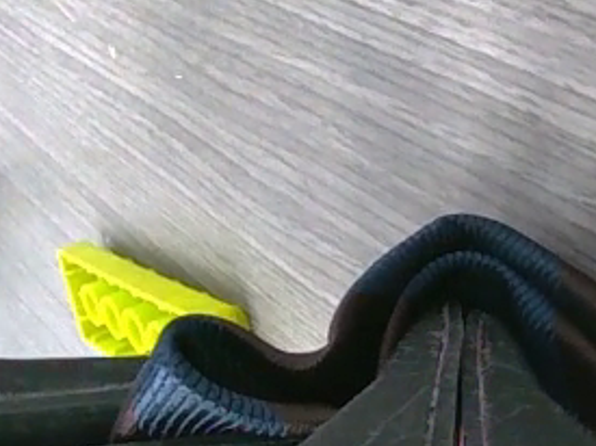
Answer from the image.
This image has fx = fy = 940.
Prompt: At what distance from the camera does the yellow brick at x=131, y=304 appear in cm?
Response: That's 27.6 centimetres.

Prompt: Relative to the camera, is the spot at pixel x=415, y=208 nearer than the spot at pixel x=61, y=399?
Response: no

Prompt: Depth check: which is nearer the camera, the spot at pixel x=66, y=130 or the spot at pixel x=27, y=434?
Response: The spot at pixel x=27, y=434.

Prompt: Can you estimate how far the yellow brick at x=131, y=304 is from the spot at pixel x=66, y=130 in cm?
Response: Best guess: 6.7 centimetres.

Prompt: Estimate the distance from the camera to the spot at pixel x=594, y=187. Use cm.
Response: 13.0 centimetres, roughly.

